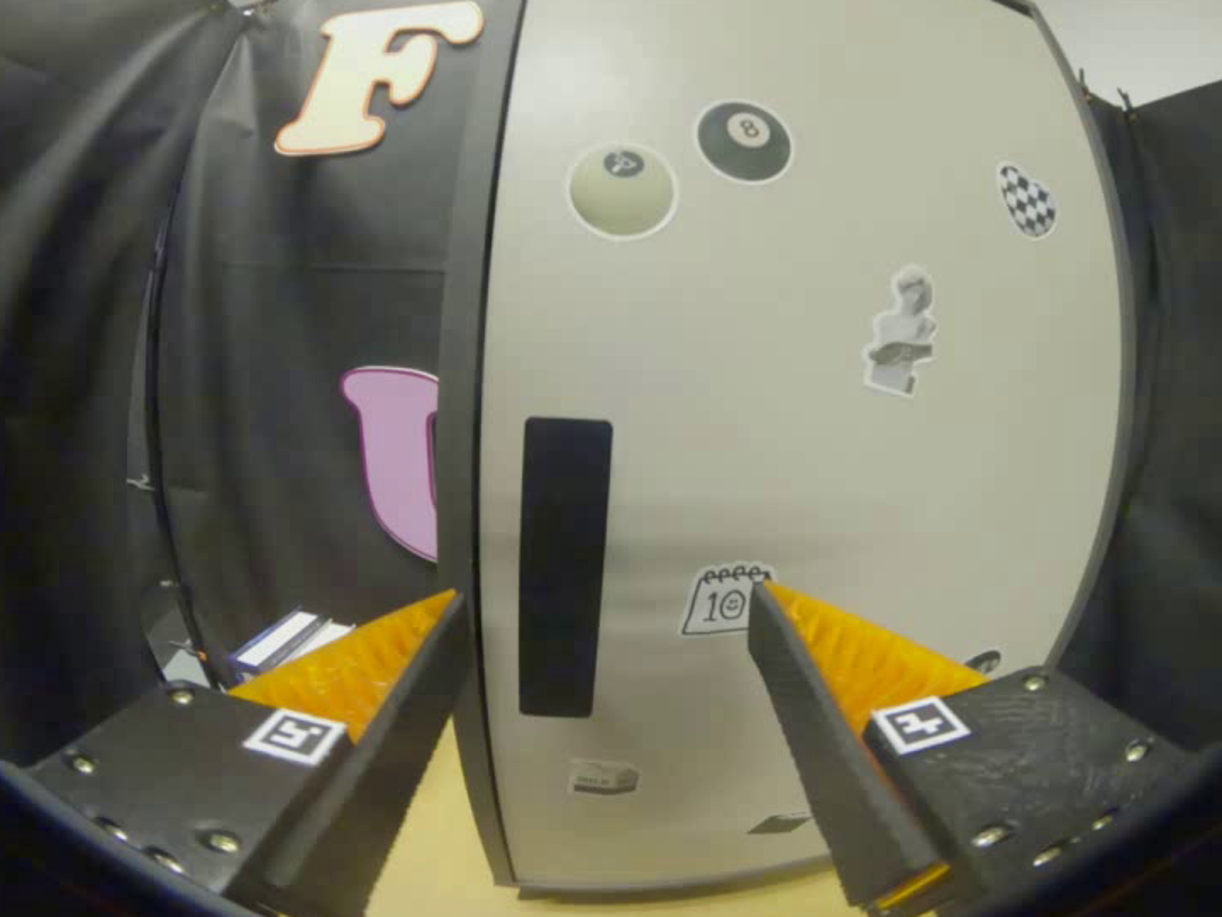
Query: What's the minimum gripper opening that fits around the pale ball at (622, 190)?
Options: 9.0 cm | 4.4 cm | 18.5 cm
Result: 4.4 cm
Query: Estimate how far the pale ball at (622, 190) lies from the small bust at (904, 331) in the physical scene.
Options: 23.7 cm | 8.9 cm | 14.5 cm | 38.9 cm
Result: 14.5 cm
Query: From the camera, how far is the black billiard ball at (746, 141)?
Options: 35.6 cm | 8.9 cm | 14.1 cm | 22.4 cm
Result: 22.4 cm
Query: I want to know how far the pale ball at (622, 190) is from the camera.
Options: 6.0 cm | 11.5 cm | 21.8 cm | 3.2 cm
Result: 21.8 cm
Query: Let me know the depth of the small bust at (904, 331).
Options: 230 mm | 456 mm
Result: 230 mm
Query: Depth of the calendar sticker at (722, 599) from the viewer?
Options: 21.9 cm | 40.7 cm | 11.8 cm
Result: 21.9 cm
